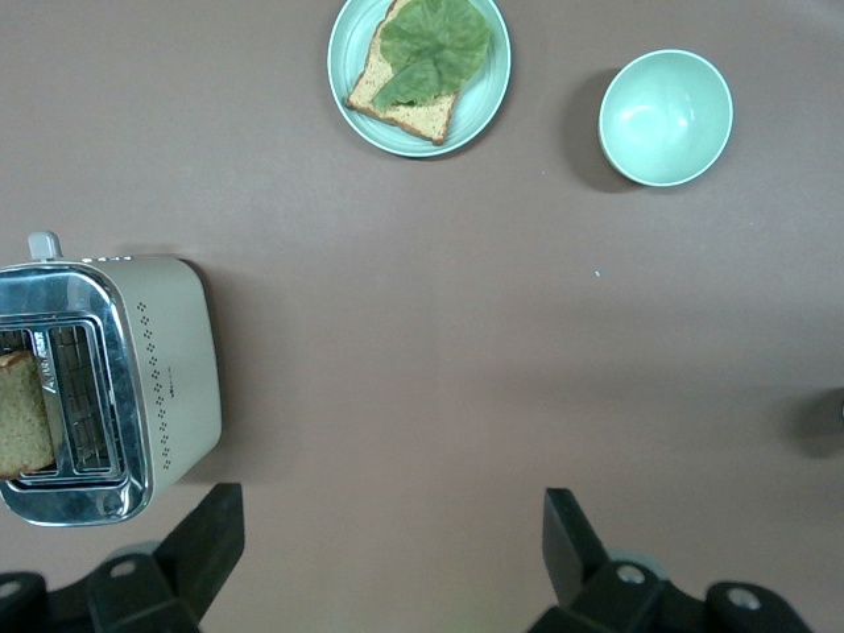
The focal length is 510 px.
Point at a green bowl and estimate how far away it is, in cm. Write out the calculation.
Pixel: (666, 108)
Edge pixels: (665, 50), (665, 185)
Apparent size = 185 - 50 = 135 px
True size ~ 13.5 cm
Depth = focal length * true size / apparent size = 510 * 13.5 / 135 = 51.0 cm
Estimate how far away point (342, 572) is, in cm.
67.4
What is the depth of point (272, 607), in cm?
68.7
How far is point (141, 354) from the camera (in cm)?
47.4
